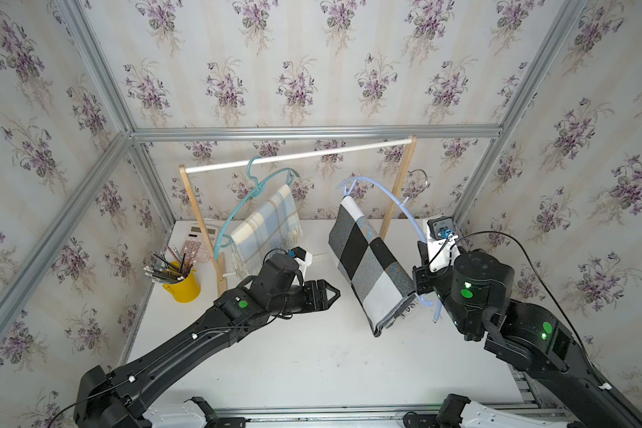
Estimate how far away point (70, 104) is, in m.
0.745
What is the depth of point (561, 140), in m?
0.794
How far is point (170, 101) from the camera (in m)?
0.913
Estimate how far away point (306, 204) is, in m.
1.212
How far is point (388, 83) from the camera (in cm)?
88.8
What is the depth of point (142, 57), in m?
0.822
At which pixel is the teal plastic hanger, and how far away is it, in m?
(227, 242), 0.804 m
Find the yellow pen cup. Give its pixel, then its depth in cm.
(187, 290), 92.3 cm
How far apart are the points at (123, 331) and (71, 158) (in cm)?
53.4
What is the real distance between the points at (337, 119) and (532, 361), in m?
0.827
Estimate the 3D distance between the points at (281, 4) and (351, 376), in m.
0.990
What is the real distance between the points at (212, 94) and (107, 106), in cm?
29.9
